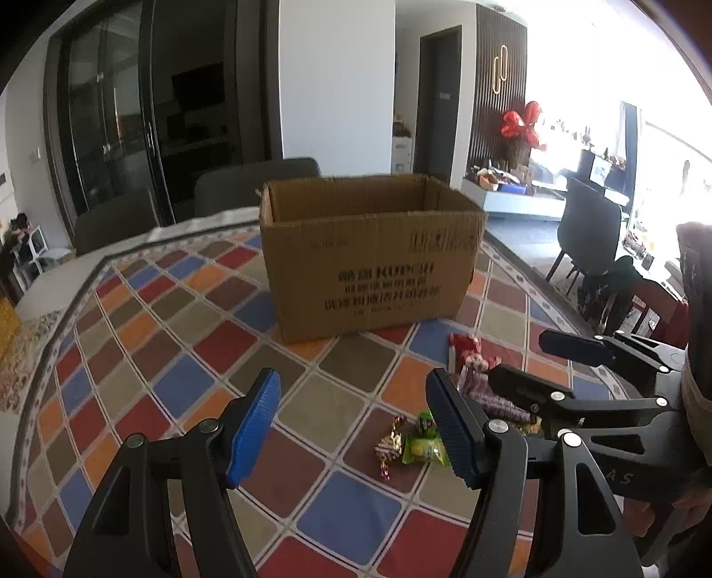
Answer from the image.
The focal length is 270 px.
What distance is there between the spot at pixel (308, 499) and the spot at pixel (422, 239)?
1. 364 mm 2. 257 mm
2
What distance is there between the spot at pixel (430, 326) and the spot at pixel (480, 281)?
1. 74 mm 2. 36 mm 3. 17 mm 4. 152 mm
4
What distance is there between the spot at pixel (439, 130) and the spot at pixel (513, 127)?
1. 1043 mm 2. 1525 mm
1
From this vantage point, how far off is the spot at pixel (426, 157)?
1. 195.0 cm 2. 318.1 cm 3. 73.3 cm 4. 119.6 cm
2
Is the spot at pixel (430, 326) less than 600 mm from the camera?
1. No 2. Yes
2
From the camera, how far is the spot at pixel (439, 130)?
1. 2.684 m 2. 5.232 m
1
